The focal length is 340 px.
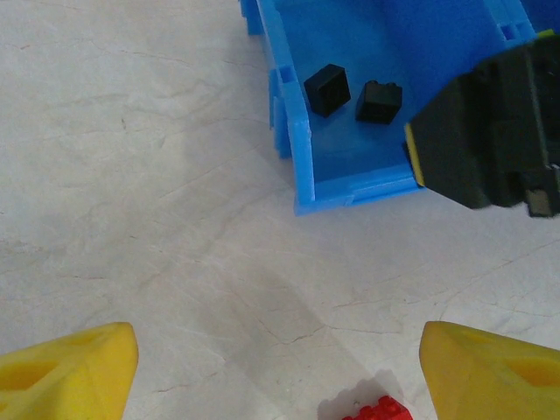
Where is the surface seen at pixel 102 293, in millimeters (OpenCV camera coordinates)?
(-140, 67, 277)

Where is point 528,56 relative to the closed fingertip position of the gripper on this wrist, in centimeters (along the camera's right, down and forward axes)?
(8.3, -8.6, 2.0)

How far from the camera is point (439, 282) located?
0.282m

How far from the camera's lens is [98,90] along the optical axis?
326 mm

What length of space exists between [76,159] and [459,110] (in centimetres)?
30.4

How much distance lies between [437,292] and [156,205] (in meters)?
0.248

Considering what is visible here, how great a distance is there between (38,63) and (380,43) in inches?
13.26

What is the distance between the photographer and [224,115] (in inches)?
12.60

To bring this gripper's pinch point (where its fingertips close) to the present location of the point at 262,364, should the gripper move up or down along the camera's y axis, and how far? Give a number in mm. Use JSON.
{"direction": "down", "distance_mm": 83}

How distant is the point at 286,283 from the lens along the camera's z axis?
0.281m

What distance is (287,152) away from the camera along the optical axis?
294 millimetres

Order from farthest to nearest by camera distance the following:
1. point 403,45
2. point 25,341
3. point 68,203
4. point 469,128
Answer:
point 403,45
point 68,203
point 25,341
point 469,128

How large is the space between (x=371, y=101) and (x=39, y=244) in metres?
0.303

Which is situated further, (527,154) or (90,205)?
(90,205)

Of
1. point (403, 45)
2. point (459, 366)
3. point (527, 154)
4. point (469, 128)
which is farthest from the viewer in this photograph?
point (403, 45)

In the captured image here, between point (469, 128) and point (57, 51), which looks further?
point (57, 51)

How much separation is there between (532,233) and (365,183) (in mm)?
169

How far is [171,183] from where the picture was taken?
0.992 feet

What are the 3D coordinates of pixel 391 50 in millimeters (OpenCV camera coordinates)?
(115, -159, 337)

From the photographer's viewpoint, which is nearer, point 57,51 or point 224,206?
point 224,206

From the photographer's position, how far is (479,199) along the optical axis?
0.499 feet

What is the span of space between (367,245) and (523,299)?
134 mm

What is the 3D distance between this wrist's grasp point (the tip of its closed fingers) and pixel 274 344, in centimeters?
18.9

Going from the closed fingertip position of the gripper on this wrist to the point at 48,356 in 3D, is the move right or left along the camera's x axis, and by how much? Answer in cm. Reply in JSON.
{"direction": "left", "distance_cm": 4.8}

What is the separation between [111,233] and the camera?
290mm

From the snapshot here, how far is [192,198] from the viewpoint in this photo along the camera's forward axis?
299 mm

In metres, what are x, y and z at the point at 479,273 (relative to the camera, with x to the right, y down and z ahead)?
(0.171, 0.052, 0.284)
